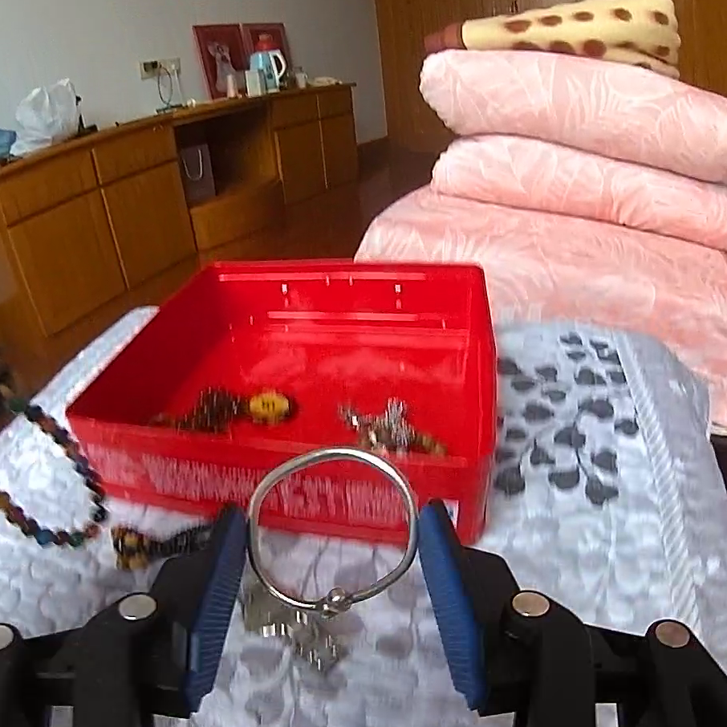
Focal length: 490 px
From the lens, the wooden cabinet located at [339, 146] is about 264.7 cm away.
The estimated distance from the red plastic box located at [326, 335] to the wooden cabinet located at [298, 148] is 224.9 cm.
